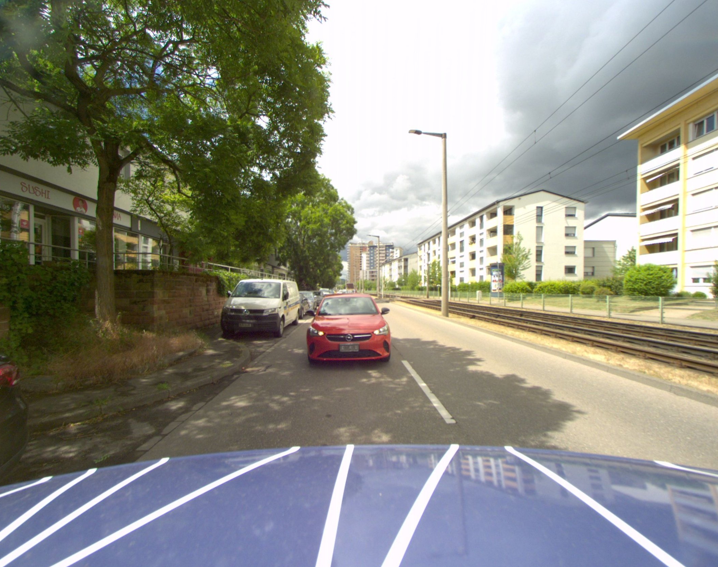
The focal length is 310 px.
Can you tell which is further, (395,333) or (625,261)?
(625,261)

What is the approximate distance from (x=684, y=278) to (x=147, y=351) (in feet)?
109

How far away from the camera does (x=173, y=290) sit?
8484mm

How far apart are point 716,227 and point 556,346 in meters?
23.0

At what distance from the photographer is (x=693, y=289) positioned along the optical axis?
23.1m

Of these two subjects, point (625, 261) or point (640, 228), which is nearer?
point (640, 228)

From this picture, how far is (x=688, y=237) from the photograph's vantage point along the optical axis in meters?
23.5

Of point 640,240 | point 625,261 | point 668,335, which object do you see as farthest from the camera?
point 625,261

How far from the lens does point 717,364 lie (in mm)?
7049

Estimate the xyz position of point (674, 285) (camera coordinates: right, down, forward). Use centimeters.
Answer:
(2100, 17, 2126)

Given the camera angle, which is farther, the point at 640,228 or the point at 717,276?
the point at 640,228

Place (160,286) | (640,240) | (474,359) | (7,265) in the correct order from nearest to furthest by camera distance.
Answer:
(7,265), (474,359), (160,286), (640,240)

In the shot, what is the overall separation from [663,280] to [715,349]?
1674cm

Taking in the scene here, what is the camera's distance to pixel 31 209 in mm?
8538

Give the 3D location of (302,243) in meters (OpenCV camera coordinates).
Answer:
(-6.85, -4.77, 36.93)

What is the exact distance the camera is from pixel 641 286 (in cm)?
2167

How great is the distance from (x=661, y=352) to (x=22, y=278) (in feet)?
44.5

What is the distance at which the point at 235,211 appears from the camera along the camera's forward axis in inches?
208

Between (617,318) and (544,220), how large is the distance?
33.3 m

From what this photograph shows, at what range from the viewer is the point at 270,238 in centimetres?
798

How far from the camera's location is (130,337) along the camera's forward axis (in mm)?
6200

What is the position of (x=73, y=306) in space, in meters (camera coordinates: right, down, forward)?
(-6.15, 0.50, 6.45)

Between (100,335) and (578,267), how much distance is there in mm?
52125
